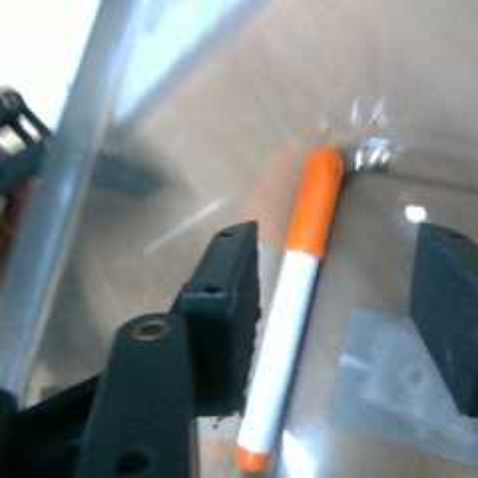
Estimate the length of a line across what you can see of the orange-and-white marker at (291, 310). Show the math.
Physical size ≈ 1.6 cm
Endpoints: (271, 305), (308, 314)
Apparent size = √((308 - 271)² + (314 - 305)²) = 38 px
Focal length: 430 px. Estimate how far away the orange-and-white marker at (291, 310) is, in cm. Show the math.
Depth = focal length × physical size / apparent size = 430 × 1.6 / 38 = 18.1 cm
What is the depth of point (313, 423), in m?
0.184
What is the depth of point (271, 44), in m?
0.217
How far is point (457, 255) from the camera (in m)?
0.087
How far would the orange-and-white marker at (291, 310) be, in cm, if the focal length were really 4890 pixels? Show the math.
Depth = focal length × physical size / apparent size = 4890 × 1.6 / 38 = 205.9 cm
